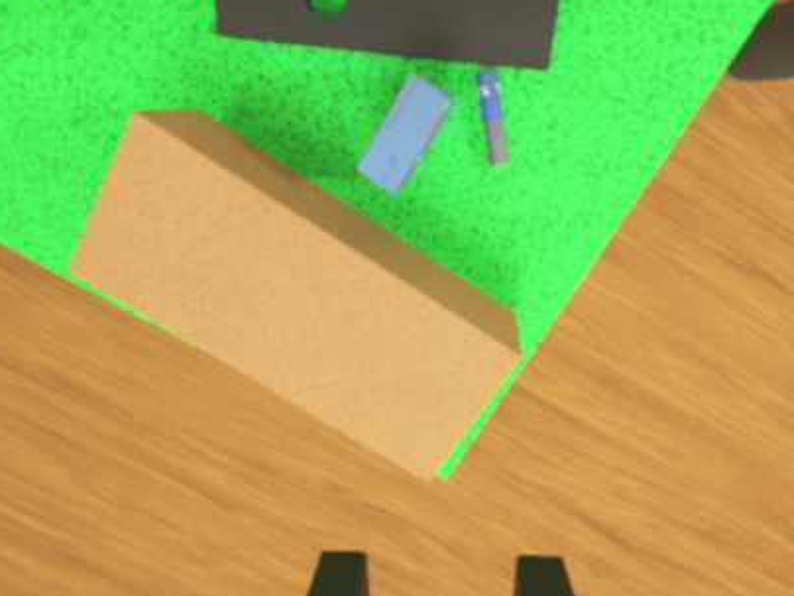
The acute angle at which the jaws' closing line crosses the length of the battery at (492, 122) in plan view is 79°.
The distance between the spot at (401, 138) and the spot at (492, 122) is 70 mm.
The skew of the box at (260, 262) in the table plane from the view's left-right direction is 31°.
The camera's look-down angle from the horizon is 72°.
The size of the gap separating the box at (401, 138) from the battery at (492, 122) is 11 mm.
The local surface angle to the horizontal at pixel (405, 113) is 0°.
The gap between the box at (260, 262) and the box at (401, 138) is 30 mm.
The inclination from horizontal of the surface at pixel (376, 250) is 90°.
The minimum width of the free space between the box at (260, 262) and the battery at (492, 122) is 58 mm.
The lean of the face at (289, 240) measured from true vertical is 90°.
